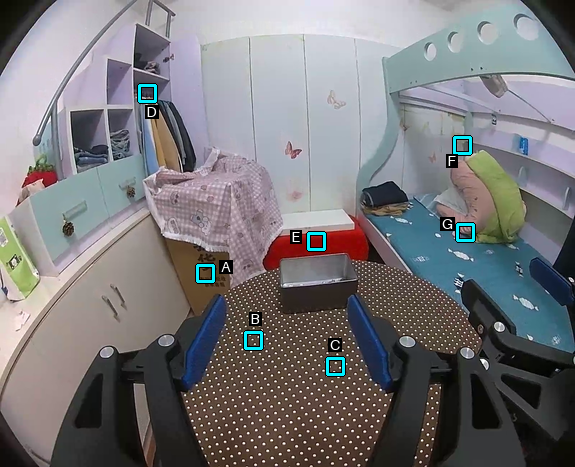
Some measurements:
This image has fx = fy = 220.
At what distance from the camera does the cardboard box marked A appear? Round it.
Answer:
about 117 cm
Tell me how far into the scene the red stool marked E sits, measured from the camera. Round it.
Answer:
about 152 cm
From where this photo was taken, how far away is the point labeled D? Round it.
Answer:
about 113 cm
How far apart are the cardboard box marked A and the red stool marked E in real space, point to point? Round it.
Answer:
about 77 cm
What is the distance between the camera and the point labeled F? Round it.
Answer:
about 151 cm
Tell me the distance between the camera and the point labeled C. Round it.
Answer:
about 30 cm
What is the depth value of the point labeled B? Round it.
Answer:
about 36 cm
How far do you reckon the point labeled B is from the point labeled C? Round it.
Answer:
about 15 cm
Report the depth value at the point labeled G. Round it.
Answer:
about 114 cm
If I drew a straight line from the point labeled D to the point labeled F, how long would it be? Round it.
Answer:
about 276 cm
